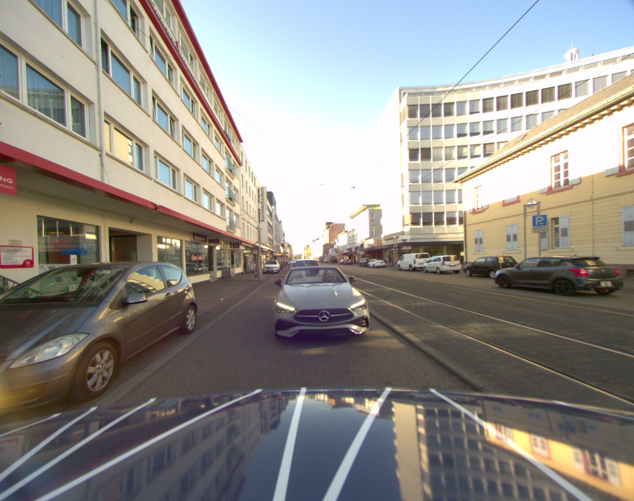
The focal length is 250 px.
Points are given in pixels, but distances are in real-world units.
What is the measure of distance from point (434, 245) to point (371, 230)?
1603 cm

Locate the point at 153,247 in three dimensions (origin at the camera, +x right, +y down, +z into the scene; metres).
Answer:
(-7.43, -0.13, 10.95)

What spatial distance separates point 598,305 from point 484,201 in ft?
55.8

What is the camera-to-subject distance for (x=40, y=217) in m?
6.03

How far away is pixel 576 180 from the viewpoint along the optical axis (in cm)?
1582

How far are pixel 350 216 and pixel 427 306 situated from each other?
7210cm

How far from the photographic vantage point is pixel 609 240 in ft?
46.7

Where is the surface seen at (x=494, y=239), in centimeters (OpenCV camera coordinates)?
(1481, -91, 2196)

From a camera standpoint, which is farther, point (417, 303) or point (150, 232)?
point (150, 232)

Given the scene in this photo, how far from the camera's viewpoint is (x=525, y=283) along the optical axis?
10774 mm

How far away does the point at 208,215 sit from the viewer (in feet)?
59.9

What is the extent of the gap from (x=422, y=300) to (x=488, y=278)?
12.0 meters

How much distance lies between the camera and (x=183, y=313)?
4.86m

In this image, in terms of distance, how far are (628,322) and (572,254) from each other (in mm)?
13033

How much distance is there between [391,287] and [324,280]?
7340 millimetres

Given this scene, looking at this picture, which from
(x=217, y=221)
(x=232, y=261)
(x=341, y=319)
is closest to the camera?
(x=341, y=319)

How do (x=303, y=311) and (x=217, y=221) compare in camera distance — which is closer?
(x=303, y=311)

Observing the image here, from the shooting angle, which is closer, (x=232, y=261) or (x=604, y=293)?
(x=604, y=293)

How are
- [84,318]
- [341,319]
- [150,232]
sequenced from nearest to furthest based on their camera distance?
[84,318] → [341,319] → [150,232]

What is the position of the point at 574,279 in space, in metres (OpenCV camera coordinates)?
(8.83, 1.02, 9.10)

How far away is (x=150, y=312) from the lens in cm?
380

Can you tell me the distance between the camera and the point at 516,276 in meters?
11.4

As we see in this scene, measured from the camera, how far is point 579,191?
1569cm
